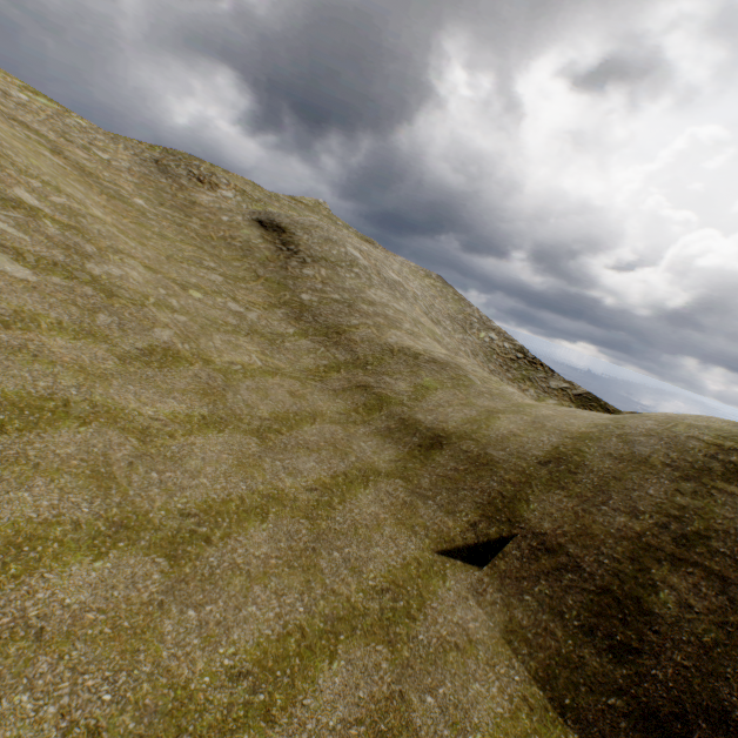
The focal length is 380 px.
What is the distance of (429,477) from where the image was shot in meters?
10.9

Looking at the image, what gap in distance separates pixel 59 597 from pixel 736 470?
15268 millimetres

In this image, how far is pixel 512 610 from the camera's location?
314 inches

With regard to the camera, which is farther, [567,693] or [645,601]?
[645,601]

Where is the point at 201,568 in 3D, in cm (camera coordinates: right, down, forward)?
(-306, 364, 689)

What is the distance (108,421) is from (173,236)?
16.4 m

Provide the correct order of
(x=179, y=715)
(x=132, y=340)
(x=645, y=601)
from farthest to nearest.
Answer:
(x=132, y=340) > (x=645, y=601) > (x=179, y=715)

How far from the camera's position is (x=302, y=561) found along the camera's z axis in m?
7.91

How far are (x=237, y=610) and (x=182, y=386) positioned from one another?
6758 millimetres

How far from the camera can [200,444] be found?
30.9ft

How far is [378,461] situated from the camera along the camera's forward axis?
11.5m

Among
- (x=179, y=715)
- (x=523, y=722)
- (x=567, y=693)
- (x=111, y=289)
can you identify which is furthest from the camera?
(x=111, y=289)

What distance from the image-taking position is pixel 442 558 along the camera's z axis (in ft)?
29.1

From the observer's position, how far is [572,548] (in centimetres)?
892

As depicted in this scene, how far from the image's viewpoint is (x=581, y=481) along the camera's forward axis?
34.8ft

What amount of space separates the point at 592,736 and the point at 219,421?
1033cm

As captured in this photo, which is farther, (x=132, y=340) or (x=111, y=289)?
(x=111, y=289)

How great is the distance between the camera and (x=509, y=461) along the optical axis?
11448mm

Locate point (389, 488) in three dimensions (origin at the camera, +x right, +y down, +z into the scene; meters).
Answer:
(0.57, 3.31, 10.44)

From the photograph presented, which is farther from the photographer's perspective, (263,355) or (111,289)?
(263,355)

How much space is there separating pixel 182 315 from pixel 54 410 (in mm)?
6995

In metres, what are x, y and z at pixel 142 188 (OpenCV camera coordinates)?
(-15.52, -12.38, 25.95)

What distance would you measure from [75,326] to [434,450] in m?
11.0
